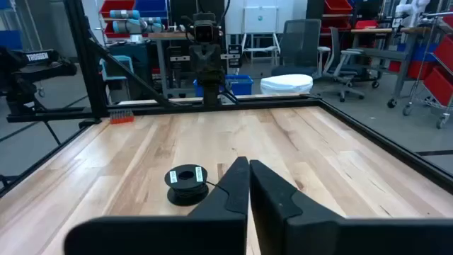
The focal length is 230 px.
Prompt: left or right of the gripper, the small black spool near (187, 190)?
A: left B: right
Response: A

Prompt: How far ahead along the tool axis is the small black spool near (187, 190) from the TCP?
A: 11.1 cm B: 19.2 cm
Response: B

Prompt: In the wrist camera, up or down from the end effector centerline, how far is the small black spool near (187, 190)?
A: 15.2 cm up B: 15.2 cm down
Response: B

